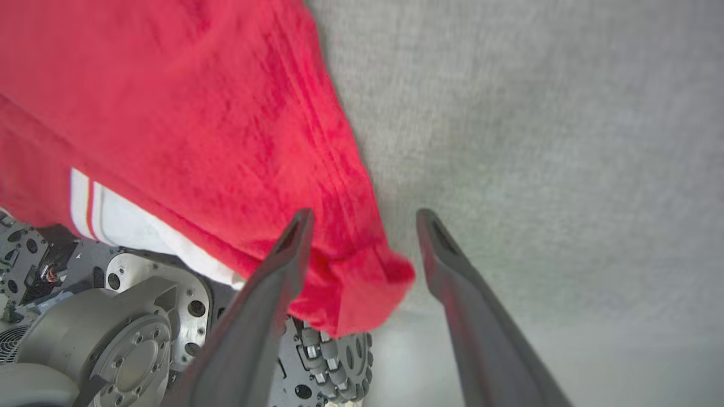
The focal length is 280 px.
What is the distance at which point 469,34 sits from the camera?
11.0cm

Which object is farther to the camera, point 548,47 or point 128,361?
point 128,361

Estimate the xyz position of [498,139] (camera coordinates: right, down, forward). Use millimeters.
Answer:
(61, -26, 121)

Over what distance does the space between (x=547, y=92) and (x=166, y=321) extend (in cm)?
48.2

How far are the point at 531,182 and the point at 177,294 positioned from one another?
0.47 metres

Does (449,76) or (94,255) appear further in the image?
(94,255)

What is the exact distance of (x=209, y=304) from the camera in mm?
404

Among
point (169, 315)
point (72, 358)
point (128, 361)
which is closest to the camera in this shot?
point (72, 358)

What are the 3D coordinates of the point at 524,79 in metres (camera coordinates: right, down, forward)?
(0.067, -0.049, 0.112)

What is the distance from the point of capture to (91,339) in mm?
283

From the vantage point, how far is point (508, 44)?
110mm

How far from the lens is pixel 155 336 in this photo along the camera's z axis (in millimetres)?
353

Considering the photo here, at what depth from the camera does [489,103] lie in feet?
0.38

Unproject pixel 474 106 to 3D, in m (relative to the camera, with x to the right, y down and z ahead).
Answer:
(0.049, -0.039, 0.117)

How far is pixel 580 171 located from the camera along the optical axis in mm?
123

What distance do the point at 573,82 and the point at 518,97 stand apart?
0.02 meters

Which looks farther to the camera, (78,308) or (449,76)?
(78,308)

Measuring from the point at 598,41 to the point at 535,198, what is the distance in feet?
0.22

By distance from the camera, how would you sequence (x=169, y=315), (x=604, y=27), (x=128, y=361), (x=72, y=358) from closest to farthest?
(x=604, y=27) → (x=72, y=358) → (x=128, y=361) → (x=169, y=315)

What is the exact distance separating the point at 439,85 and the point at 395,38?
2.6cm

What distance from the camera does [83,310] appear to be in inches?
12.12

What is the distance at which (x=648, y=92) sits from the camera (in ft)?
0.35

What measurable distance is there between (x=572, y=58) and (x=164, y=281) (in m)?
0.50
